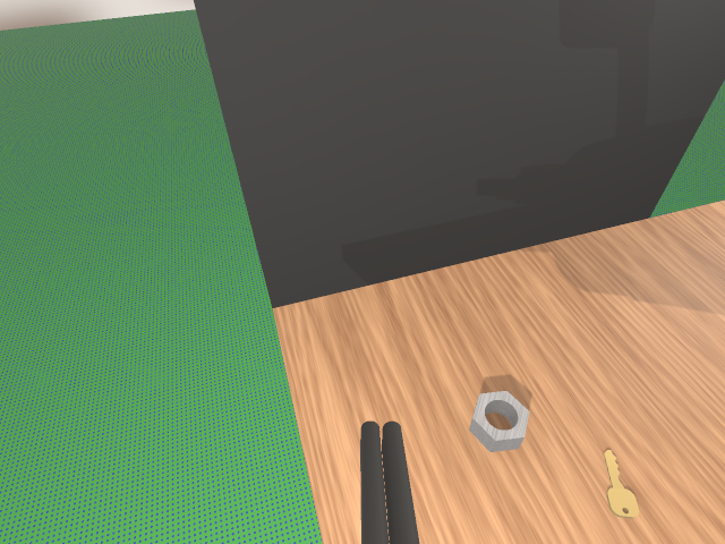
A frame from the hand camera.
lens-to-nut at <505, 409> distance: 35.6cm
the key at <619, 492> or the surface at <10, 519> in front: the key at <619, 492>
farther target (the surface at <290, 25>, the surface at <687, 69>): the surface at <687, 69>
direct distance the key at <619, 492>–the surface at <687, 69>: 84.5cm
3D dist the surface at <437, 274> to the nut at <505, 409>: 16.4cm
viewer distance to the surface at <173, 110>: 251.9cm
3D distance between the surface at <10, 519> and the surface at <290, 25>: 123.2cm
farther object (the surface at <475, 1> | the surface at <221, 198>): the surface at <221, 198>
